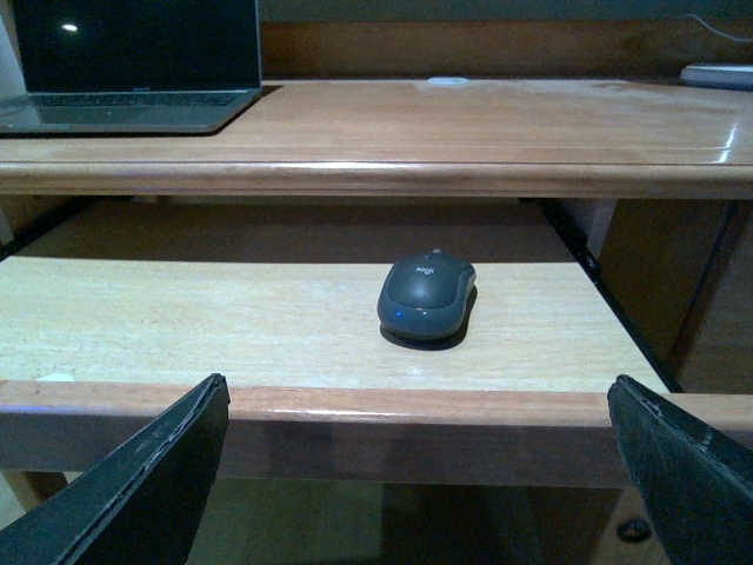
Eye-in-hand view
**Could you work out how far sideways the hand must move to line up with the mouse in centimetres? A rough figure will do.**
right: 2

**If I wanted my jaws lined up with the wooden board located at (320,138), how far would I slide sideways in centimetres? A rough figure will do.**
left: 6

**How much reach is still needed along the approach axis to get level with the mouse in centimetres? A rough figure will do. Leave out the unit.**
17

**For this image, determine the depth of the wooden board located at (320,138). Answer in centimetres. A rough figure will do. Leave out the unit.**
42

